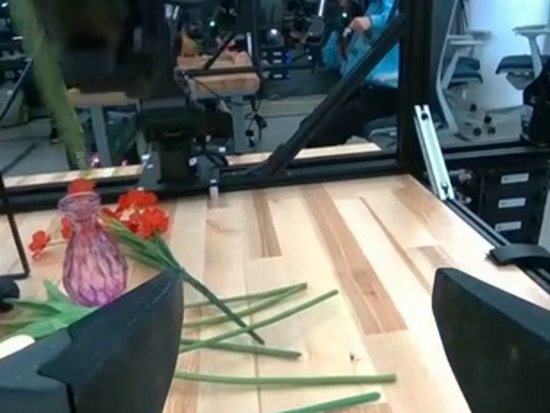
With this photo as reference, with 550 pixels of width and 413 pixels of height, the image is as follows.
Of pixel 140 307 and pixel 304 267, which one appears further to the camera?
pixel 304 267

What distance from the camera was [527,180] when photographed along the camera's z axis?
766 mm

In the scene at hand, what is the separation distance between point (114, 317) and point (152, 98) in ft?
2.00

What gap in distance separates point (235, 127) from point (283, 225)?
4.837ft

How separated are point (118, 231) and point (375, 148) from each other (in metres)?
0.48

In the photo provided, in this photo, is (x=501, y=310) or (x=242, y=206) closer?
(x=501, y=310)

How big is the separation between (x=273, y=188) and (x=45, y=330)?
411mm

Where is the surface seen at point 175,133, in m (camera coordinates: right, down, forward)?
(-0.146, -0.107, 0.694)

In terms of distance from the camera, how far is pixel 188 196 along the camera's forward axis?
72.6 centimetres

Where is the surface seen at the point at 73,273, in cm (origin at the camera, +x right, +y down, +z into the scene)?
(-18.9, 6.3, 44.0)

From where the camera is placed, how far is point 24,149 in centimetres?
401.9

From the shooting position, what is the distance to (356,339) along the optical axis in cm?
39.4

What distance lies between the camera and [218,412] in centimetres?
33.2

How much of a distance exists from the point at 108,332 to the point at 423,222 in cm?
55.8

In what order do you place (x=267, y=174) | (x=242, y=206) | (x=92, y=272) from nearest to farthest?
1. (x=92, y=272)
2. (x=242, y=206)
3. (x=267, y=174)

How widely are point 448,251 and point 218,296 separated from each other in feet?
0.84

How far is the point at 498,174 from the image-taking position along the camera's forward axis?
760 mm

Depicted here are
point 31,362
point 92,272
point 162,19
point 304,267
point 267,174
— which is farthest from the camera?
point 267,174

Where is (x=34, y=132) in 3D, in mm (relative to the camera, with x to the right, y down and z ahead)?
(-2357, -728, 4580)

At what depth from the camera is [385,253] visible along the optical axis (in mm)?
525

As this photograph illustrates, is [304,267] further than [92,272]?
Yes

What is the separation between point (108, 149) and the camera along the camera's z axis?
203.9 centimetres

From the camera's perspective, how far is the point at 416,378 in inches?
13.76
